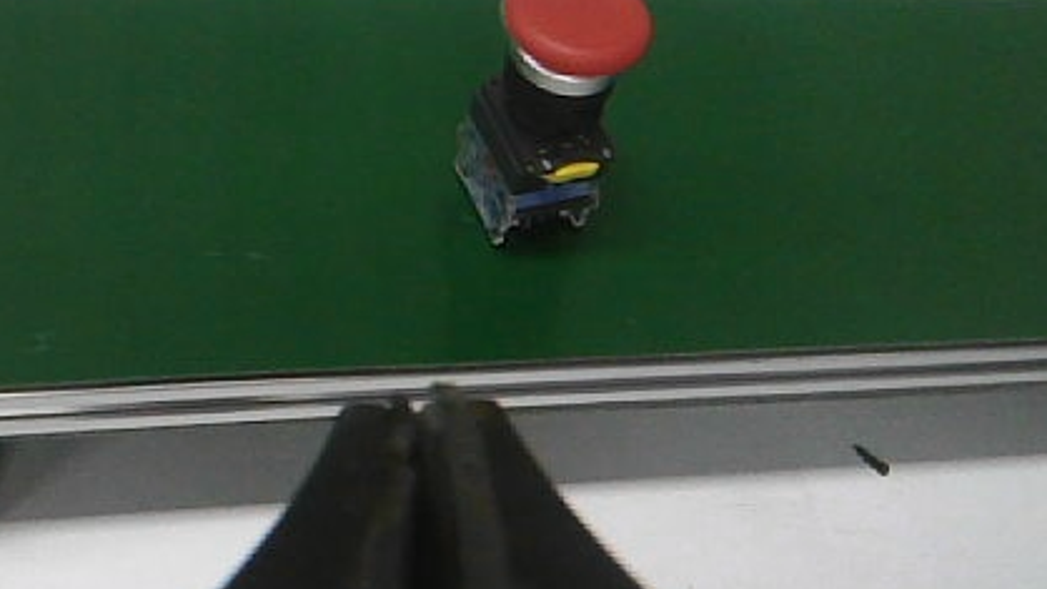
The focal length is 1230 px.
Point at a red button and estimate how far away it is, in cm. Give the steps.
Location: (574, 16)
Endpoints: (504, 21), (652, 21)
Span in pixels = 652 - 504 = 148 px
True span ≈ 3.7 cm
Distance = focal length · true span / span in pixels = 1230 · 3.7 / 148 = 30.8 cm
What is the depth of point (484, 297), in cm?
33.5
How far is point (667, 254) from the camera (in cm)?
35.4
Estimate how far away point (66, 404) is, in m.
0.30
